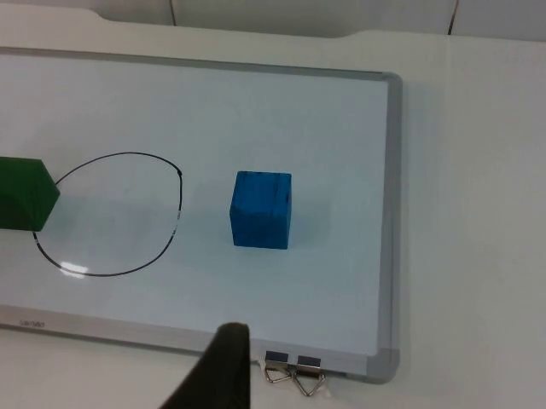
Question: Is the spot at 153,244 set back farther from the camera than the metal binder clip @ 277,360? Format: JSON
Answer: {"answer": true}

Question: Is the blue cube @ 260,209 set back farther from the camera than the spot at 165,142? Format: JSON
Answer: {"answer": false}

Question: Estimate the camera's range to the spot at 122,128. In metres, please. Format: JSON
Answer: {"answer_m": 0.583}

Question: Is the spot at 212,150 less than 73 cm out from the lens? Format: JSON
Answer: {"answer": true}

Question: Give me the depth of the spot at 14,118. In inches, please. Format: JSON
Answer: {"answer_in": 23.6}

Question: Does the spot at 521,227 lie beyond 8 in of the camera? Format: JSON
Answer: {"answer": true}

